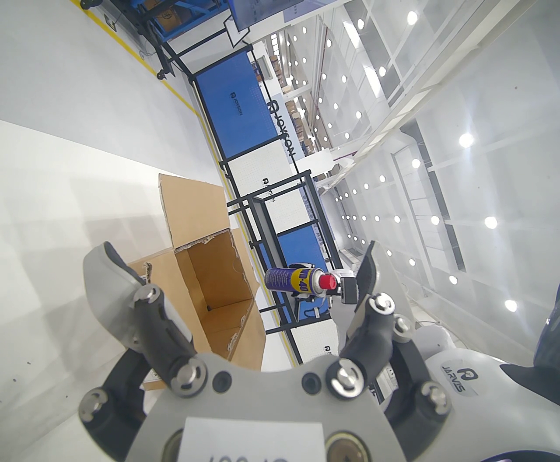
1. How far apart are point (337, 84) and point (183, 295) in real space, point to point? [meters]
6.17m
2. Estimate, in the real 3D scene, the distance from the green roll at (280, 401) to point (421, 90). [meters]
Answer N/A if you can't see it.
N/A
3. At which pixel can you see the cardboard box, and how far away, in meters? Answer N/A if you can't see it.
(205, 271), 0.65m
